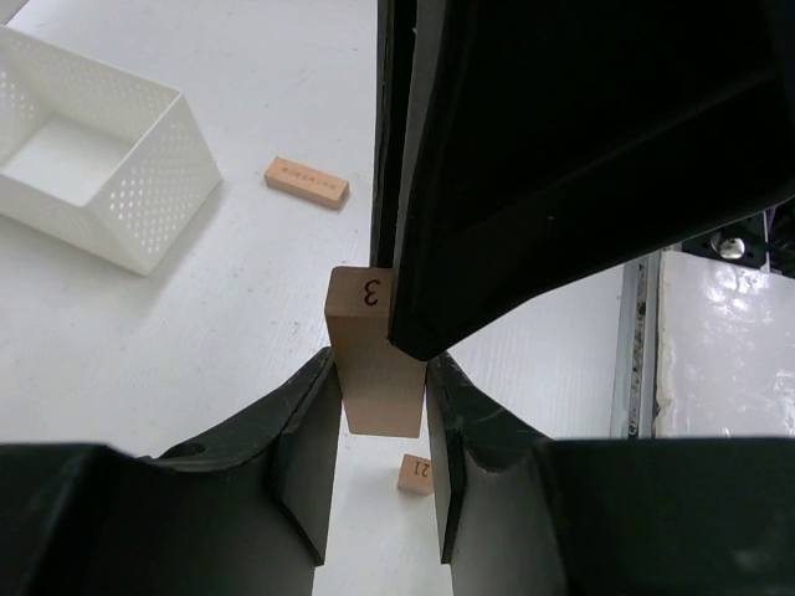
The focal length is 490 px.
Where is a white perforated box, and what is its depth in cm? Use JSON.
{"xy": [128, 180], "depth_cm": 34.5}
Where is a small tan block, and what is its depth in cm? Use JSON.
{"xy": [313, 185], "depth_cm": 43.8}
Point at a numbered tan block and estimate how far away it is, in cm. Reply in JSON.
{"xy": [381, 381], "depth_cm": 13.6}
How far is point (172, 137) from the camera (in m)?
0.37
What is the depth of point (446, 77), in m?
0.06
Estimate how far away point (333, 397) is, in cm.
12.4
